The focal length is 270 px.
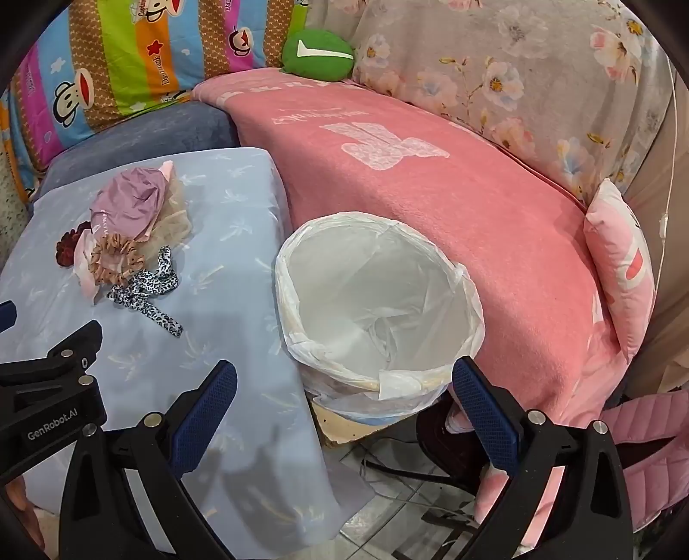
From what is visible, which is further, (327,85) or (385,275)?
(327,85)

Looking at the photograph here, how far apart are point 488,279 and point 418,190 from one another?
192 millimetres

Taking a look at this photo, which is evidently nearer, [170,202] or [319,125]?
[170,202]

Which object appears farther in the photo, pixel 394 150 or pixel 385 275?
pixel 394 150

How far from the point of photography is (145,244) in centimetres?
25.5

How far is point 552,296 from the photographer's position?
0.326 metres

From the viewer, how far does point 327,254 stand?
0.395m

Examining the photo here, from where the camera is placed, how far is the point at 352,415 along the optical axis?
0.918 feet

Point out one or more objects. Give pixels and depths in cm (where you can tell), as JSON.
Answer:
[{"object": "floral cover", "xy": [516, 77]}, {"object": "pink blanket", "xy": [452, 194], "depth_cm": 43.4}, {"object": "white-lined trash bin", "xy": [379, 301], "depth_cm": 48.3}]

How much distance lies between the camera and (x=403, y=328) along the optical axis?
467 millimetres

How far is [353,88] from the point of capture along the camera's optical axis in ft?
3.023

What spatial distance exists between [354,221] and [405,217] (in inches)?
3.09

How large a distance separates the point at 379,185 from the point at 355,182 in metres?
0.041

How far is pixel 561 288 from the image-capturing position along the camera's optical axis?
1.119ft

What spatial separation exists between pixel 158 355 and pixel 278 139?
1.631 feet

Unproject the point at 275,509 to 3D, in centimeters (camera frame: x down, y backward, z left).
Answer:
(18.1, -15.9, 5.9)

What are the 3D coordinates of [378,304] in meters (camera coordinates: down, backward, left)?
(0.027, -0.488, -0.059)

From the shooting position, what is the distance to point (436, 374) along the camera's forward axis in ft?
0.811
